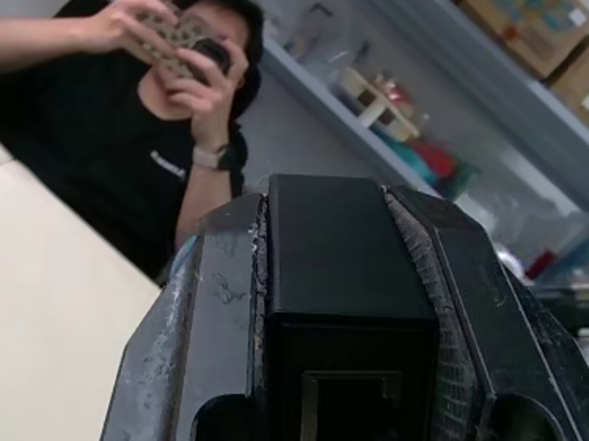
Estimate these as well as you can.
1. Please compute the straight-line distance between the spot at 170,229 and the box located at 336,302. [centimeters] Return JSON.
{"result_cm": 96.7}
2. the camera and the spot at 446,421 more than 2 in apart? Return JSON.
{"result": true}
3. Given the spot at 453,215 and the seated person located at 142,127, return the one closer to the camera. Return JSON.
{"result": "spot at 453,215"}
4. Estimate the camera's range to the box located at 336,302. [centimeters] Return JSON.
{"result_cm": 7.0}
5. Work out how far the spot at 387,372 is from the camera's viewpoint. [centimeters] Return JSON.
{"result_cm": 7.1}
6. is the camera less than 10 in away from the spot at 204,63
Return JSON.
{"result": false}
